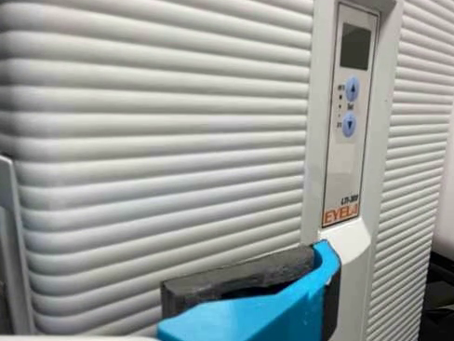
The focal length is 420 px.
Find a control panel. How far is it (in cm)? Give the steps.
Position in the image: (351, 122)
Edge pixels: (340, 220), (358, 9)
Apparent size = sqrt((358 - 340)**2 + (220 - 9)**2) = 212 px
Physical size ~ 11.4 cm
Depth = focal length * physical size / apparent size = 420 * 11.4 / 212 = 22.6 cm
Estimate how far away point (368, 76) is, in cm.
23.7
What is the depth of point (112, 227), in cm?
14.7
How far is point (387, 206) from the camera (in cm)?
28.2
